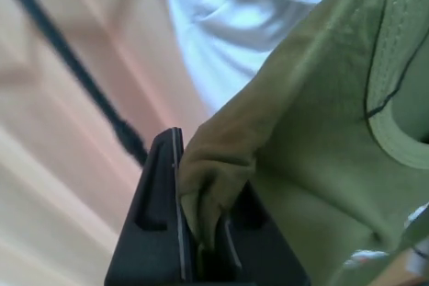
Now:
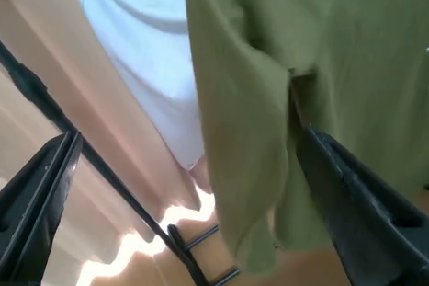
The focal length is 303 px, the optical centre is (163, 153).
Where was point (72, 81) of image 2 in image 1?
[158, 118]
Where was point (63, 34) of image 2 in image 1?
[158, 76]
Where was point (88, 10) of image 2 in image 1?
[188, 60]
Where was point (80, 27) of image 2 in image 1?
[176, 72]
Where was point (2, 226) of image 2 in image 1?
on the gripper
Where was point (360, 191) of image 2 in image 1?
on the gripper
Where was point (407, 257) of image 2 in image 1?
on the gripper
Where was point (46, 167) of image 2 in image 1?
on the gripper
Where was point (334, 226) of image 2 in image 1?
on the gripper
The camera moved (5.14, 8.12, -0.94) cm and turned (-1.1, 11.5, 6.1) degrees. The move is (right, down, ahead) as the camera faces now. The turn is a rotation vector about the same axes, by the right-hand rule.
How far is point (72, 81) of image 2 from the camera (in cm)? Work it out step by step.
In image 1: (158, 118)
Lens distortion: small
Corrected for the turn = (158, 118) rotated by (1.1, -11.5, -6.1) degrees = (92, 115)
Parallax in y = 115 − 81 = 34 px
Pixels from centre = 115 − 153 = -38 px
Depth = (focal length × move down − pixels from centre × move ahead) ÷ parallax = (303 × 8.12 − (-38) × (-0.94)) ÷ 34 = (2460.36 − 35.72) ÷ 34 = 2424.64 ÷ 34 = 71.3 cm
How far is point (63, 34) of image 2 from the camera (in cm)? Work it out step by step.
In image 1: (158, 76)
Lens distortion: small
Corrected for the turn = (158, 76) rotated by (1.1, -11.5, -6.1) degrees = (87, 72)
Parallax in y = 72 − 34 = 38 px
Pixels from centre = 72 − 153 = -81 px
Depth = (focal length × move down − pixels from centre × move ahead) ÷ parallax = (303 × 8.12 − (-81) × (-0.94)) ÷ 38 = (2460.36 − 76.14) ÷ 38 = 2384.22 ÷ 38 = 62.7 cm
